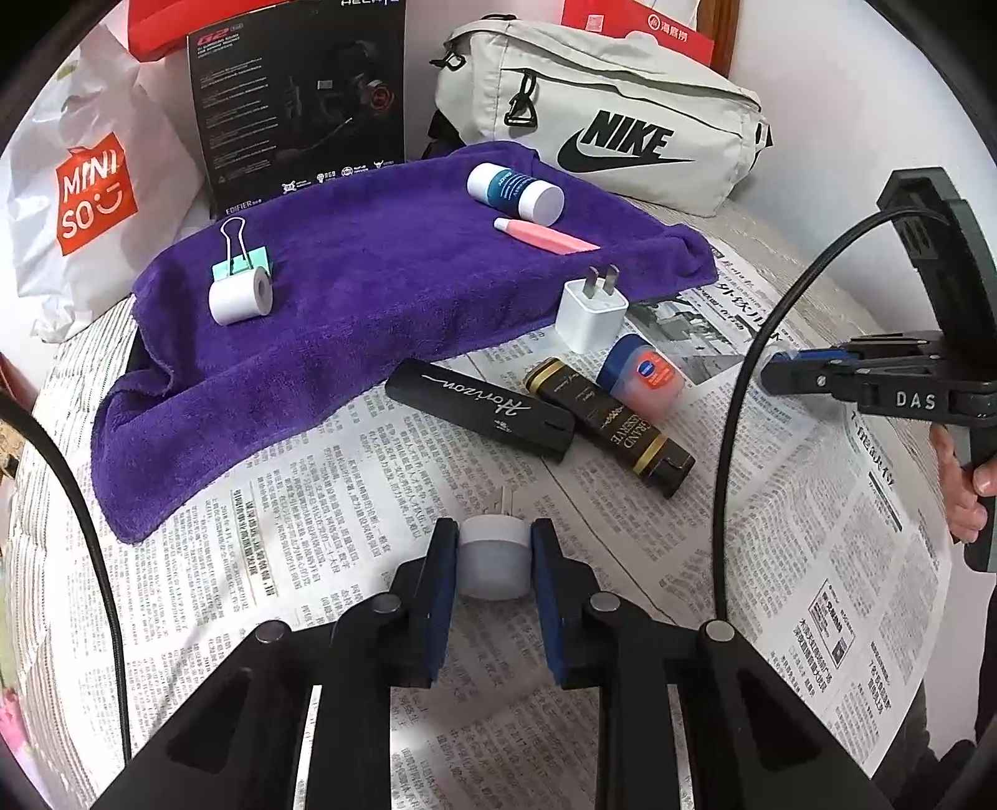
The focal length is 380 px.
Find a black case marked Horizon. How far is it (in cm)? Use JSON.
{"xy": [480, 410], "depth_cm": 14.8}
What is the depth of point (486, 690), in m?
0.10
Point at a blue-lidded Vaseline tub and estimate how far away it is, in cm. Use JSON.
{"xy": [642, 374], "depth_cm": 15.3}
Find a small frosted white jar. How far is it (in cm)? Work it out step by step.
Position in the image: (494, 558)
Edge pixels: (458, 544), (530, 544)
Size in pixels = 530 - 458 = 72 px
Actual size ≈ 2.0 cm
Distance from the camera = focal length * actual size / size in pixels = 380 * 2.0 / 72 = 10.6 cm
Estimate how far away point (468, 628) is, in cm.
10.9
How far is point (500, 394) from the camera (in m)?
0.15
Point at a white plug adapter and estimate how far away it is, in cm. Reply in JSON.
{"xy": [591, 309], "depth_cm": 16.5}
